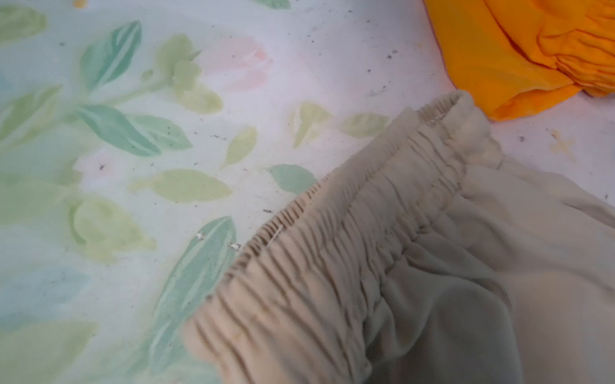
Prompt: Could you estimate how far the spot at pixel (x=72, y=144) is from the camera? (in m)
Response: 0.141

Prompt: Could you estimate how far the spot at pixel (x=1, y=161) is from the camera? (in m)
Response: 0.134

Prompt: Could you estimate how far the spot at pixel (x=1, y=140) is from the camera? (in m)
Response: 0.137

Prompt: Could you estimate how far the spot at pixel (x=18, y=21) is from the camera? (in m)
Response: 0.161

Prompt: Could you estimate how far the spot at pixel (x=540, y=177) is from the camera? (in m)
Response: 0.164

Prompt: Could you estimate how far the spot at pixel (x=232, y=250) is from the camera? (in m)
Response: 0.131

